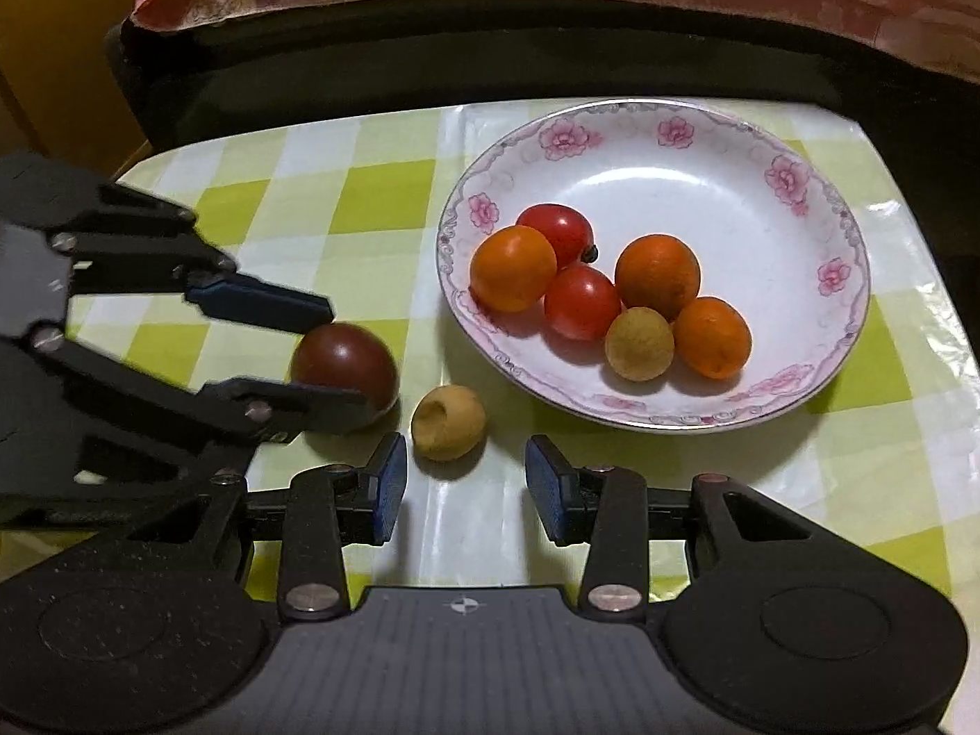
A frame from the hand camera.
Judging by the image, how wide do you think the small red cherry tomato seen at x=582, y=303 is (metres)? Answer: Roughly 0.027 m
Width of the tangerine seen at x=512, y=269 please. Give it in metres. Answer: Roughly 0.030 m
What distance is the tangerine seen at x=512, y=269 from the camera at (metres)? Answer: Roughly 0.186 m
